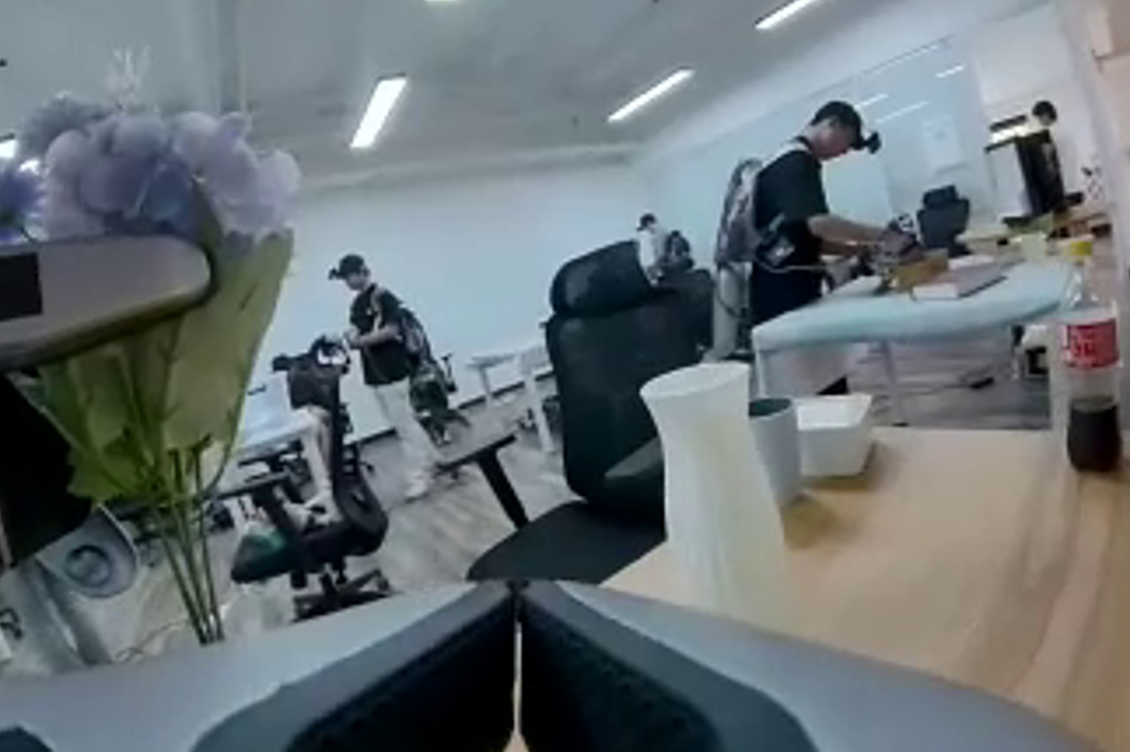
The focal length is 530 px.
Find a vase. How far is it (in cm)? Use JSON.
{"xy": [715, 487], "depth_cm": 34.4}
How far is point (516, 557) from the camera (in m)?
1.274
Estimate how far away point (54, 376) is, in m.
0.135
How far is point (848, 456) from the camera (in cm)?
59.9
